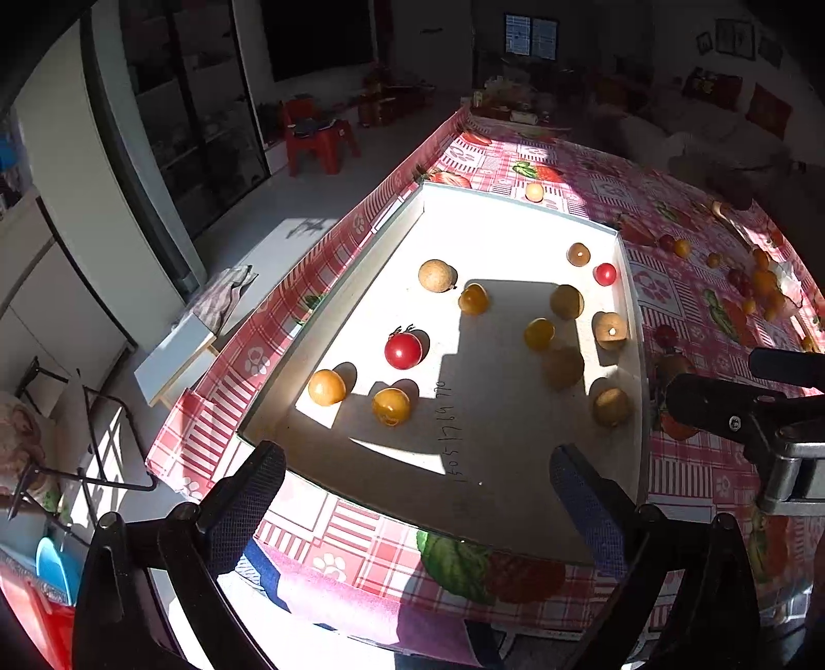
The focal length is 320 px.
Which side of the bright red tomato at pixel column 402, row 350, right or left, should a spoon go if it must sit between the bright red tomato at pixel column 402, row 350 and the brown round fruit at pixel column 565, row 301 in the picture?
Answer:
Right
From the camera's spot, on which side of the bright red tomato at pixel column 402, row 350 should I tell someone to look for the brown round fruit at pixel column 565, row 301, right or left?
Answer:
Right
